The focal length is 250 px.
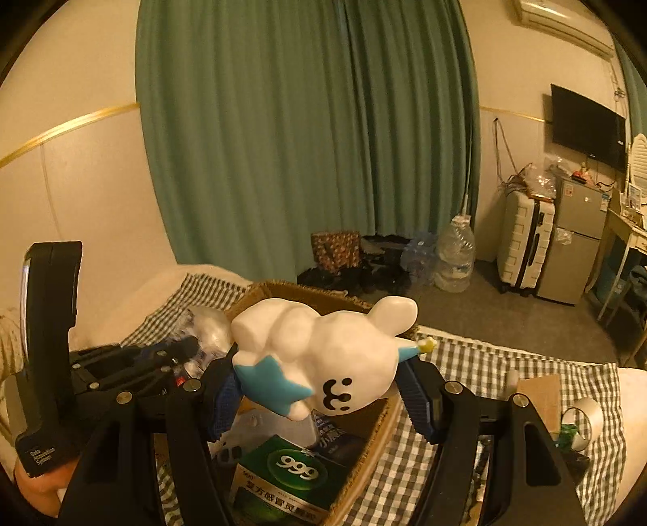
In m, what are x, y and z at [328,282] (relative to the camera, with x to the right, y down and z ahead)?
(0.031, 0.059, 1.498)

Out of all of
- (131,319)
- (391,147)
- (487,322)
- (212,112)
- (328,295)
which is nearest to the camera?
(328,295)

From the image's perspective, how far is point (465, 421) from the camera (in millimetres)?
55

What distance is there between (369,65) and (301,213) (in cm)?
130.2

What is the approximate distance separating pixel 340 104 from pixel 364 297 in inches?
51.84

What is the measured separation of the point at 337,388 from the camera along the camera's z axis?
7.8 cm

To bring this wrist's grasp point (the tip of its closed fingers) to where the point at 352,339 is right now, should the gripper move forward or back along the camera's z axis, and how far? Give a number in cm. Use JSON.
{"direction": "back", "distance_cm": 4.8}

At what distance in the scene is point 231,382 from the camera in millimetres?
80

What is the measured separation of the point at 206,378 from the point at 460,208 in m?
1.938

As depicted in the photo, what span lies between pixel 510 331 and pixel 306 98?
1.717 metres

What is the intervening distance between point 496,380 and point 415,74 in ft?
6.223

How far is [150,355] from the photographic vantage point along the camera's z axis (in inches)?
5.91

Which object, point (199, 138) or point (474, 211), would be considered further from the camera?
point (474, 211)

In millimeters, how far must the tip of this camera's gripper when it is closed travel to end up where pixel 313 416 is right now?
177

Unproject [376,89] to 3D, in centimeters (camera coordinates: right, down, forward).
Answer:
(39.5, -137.0, 146.9)

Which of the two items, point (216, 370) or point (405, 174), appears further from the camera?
point (405, 174)

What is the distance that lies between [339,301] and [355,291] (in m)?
1.145

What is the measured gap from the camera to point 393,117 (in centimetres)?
154.8

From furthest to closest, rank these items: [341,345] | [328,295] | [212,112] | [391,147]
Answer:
1. [391,147]
2. [212,112]
3. [328,295]
4. [341,345]

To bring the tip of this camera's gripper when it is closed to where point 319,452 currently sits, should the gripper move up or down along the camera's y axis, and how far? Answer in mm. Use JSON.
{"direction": "down", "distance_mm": 156}

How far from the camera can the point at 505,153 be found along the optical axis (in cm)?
120.7

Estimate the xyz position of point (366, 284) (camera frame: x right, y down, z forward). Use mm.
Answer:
(253, 70, 1467)

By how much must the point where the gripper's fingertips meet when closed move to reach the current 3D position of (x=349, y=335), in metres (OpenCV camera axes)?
(0.008, -0.015, -0.047)

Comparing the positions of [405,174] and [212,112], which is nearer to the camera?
[212,112]

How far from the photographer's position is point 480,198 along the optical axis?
147.2 cm

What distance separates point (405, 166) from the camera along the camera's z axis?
1703 mm

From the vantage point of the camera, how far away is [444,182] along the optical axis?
159.6 cm
